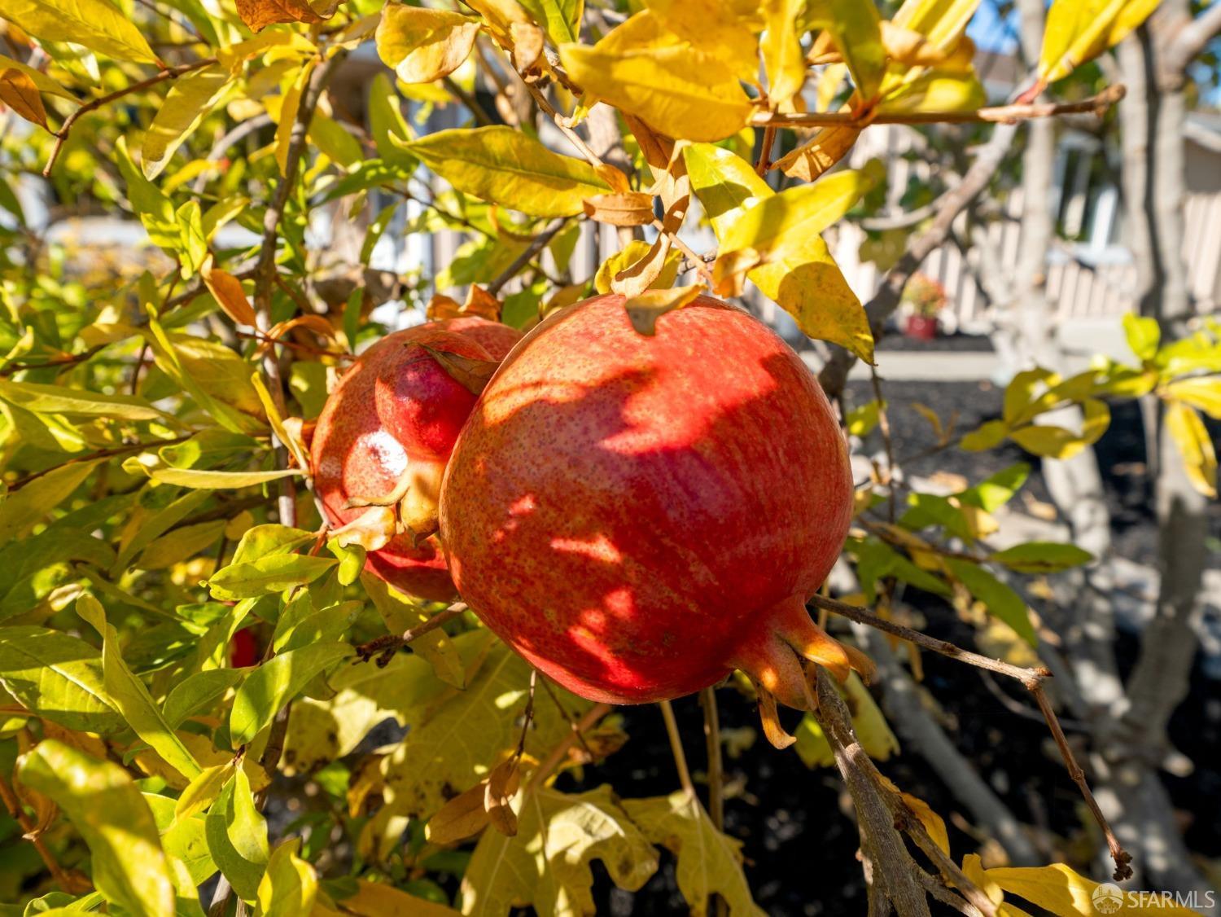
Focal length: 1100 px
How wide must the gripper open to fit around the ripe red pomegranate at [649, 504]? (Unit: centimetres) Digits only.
9.5
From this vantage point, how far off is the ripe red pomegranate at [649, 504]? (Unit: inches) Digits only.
9.7
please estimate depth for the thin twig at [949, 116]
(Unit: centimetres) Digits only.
21.3
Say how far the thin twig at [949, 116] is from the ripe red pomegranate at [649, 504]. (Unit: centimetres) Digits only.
10.1
